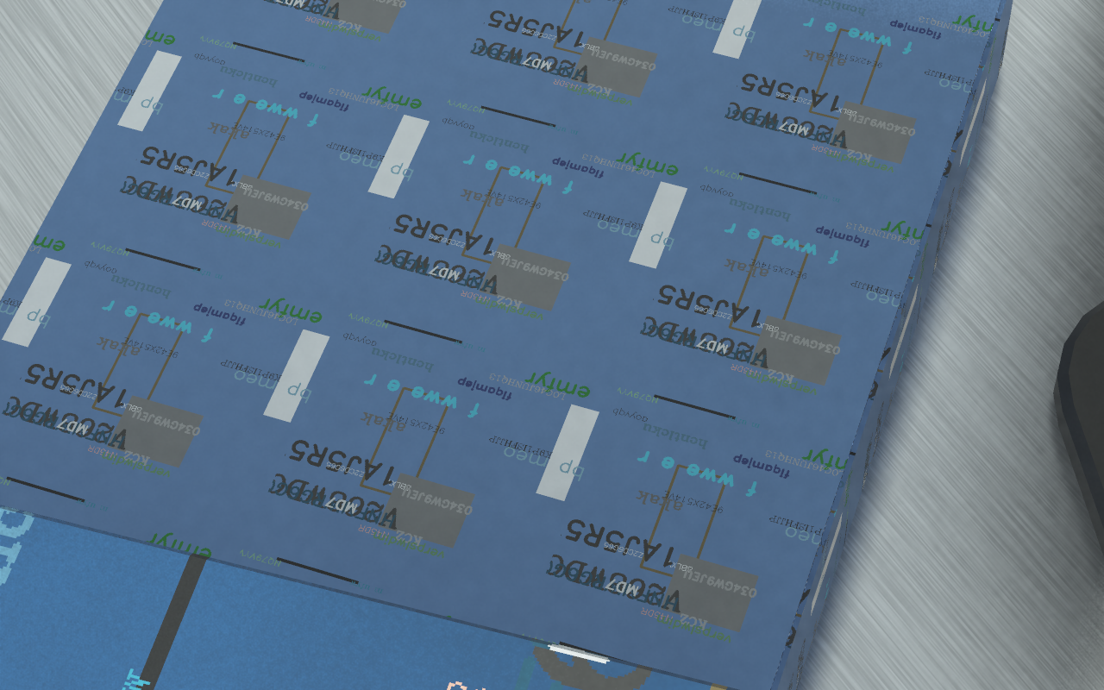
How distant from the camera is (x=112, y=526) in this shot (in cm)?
49.9

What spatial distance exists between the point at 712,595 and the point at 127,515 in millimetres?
108

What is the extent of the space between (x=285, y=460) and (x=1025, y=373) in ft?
0.50

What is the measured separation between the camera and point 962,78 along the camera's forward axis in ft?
1.80

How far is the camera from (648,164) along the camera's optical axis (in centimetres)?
54.0

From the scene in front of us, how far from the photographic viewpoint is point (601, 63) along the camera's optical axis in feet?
1.82

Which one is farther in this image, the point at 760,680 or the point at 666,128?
the point at 666,128

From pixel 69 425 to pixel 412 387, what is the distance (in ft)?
0.21

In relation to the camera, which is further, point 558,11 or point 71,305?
point 558,11

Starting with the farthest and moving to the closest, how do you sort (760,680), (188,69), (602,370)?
(188,69) > (602,370) > (760,680)

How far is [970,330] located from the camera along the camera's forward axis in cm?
55.8

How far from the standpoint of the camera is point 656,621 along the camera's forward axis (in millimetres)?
485

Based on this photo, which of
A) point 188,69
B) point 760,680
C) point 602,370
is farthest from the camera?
point 188,69

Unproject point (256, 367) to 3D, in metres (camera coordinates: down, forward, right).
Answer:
(0.004, 0.517, -0.056)

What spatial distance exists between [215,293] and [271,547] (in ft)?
0.19

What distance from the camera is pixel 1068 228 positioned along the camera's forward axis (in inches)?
22.50

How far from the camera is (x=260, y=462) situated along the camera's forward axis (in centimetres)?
50.6

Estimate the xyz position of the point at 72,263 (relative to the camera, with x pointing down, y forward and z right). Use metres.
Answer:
(-0.016, 0.531, -0.093)

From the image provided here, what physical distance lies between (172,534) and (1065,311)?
0.19 m

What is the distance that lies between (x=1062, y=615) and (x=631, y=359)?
9.6 cm

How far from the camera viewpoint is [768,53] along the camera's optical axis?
1.817 feet

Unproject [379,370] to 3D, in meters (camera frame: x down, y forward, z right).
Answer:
(0.005, 0.516, -0.032)

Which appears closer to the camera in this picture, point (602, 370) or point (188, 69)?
point (602, 370)
